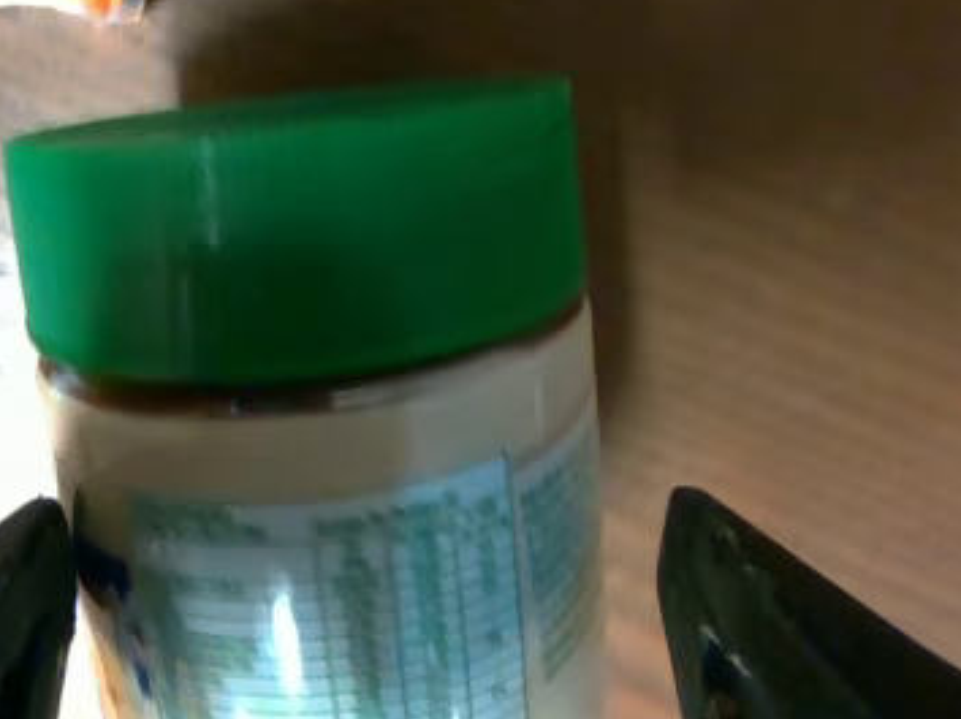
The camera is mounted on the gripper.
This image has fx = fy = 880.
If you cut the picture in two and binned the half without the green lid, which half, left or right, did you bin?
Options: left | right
right

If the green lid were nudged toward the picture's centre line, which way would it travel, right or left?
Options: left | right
right

